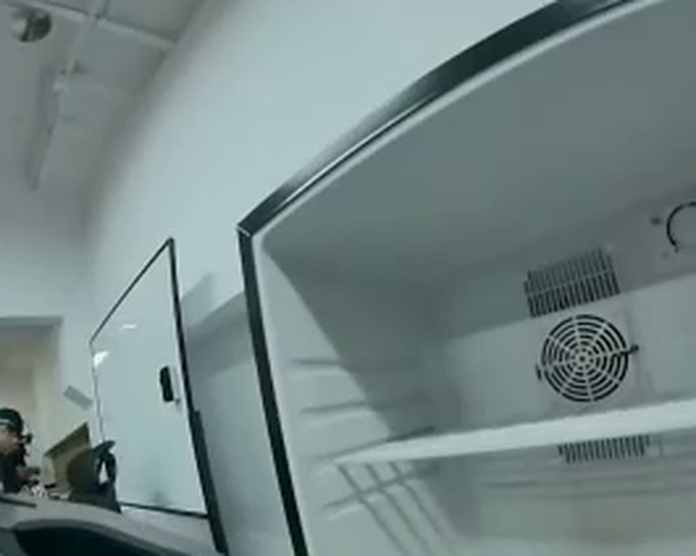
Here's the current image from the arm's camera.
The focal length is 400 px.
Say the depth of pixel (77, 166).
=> 273.9 centimetres
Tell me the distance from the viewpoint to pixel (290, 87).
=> 117.2 centimetres
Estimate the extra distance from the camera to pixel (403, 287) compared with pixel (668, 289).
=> 15.9 centimetres
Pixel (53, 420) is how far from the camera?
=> 321.1 centimetres
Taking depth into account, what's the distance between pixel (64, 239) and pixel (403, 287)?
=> 326.1 centimetres
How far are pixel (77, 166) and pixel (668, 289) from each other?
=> 341.7 centimetres
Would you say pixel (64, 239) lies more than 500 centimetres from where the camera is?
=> Nope
